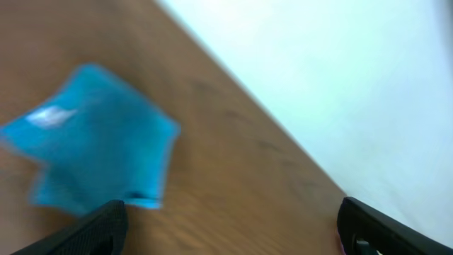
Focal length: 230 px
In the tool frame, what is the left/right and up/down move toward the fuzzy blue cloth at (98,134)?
You'd move 16.5 cm left and 6.3 cm down.
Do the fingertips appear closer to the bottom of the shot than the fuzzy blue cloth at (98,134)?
Yes.
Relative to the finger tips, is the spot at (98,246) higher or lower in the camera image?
In the camera image, the spot at (98,246) appears lower than the finger tips.
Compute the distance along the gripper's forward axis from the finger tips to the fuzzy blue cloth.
Looks like 18.5 cm.
